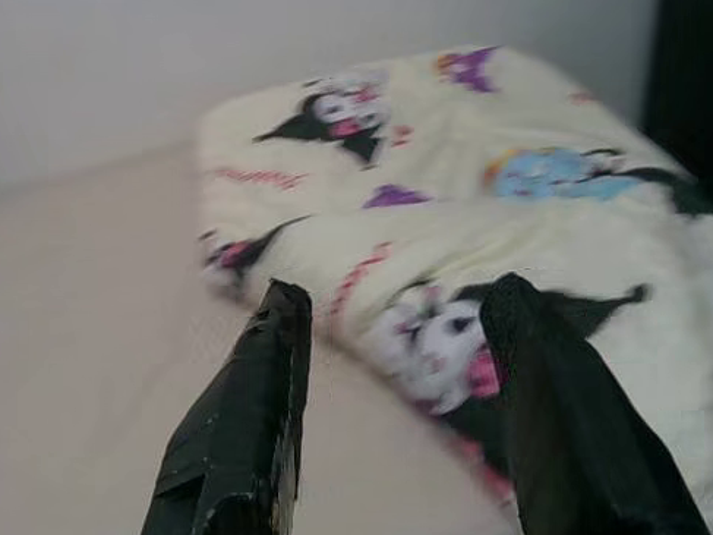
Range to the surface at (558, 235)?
23.1 in
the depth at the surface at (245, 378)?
3.0 in
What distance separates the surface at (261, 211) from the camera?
32.2 in
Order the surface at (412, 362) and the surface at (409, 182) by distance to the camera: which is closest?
the surface at (412, 362)
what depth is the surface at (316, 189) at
33.4 in
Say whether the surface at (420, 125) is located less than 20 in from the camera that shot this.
no
